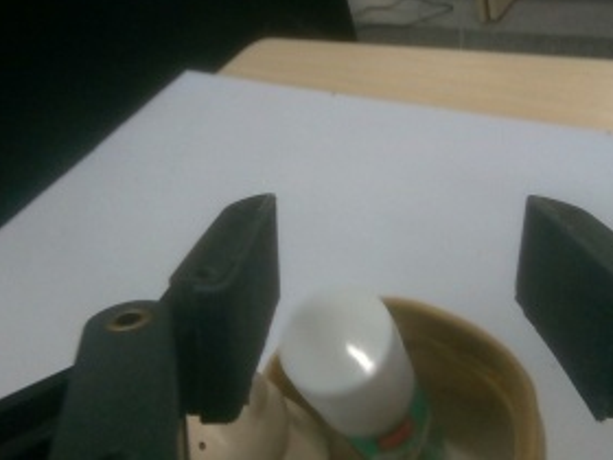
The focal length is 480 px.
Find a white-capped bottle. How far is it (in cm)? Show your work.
Position in the image: (353, 362)
Edge pixels: (316, 408), (408, 361)
Span in pixels = √((408 - 316)² + (408 - 361)²) = 103 px
Physical span ≈ 2.2 cm
Depth = focal length × physical span / span in pixels = 480 × 2.2 / 103 = 10.3 cm
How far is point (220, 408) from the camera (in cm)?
7.2
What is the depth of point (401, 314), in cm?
14.1
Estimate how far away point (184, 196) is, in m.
0.339
